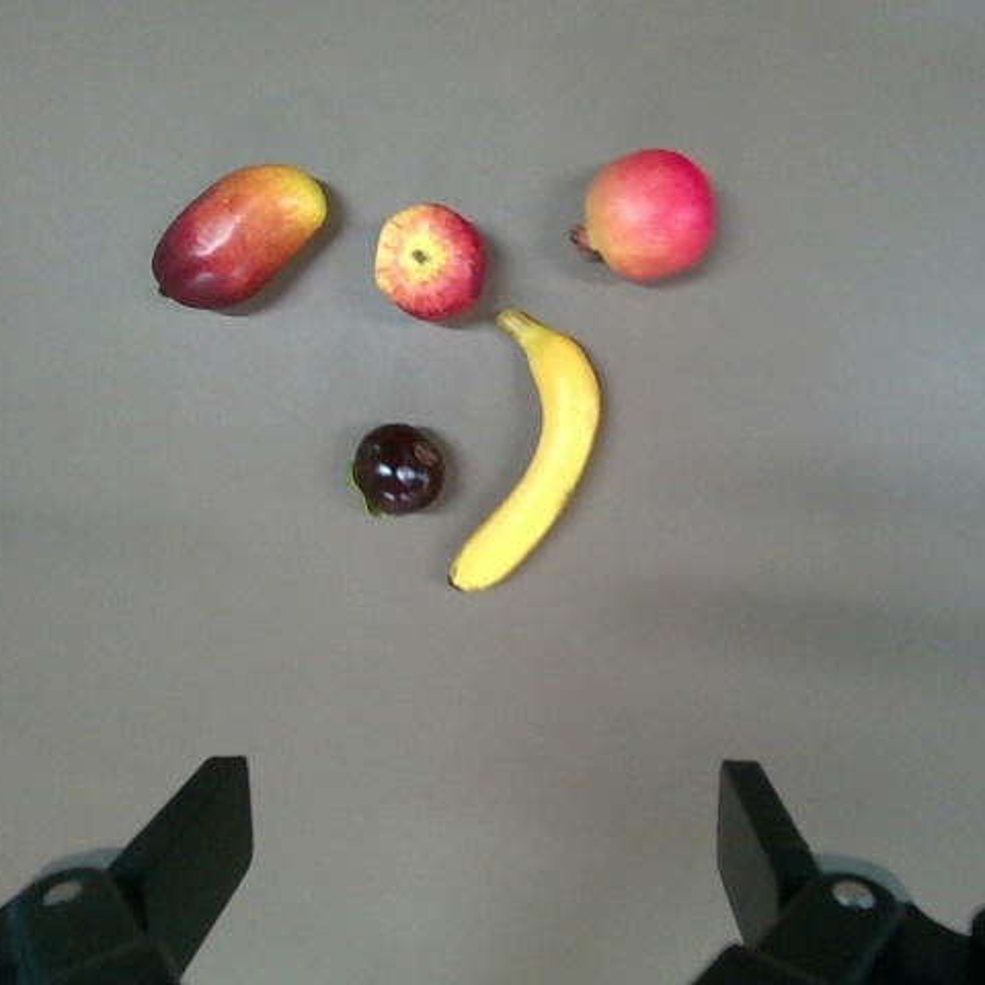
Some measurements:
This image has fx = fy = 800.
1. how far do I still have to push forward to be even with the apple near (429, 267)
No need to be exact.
0.33 m.
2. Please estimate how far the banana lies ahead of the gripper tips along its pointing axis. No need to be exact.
0.36 m.
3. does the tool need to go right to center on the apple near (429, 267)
No.
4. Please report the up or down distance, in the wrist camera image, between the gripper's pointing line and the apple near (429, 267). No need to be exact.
0.17 m up.
